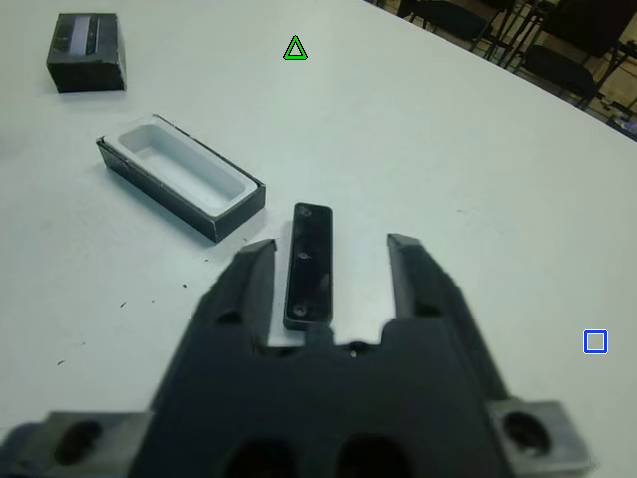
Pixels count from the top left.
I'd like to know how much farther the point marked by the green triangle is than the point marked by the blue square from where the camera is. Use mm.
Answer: 170 mm
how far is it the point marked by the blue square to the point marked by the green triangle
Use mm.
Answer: 441 mm
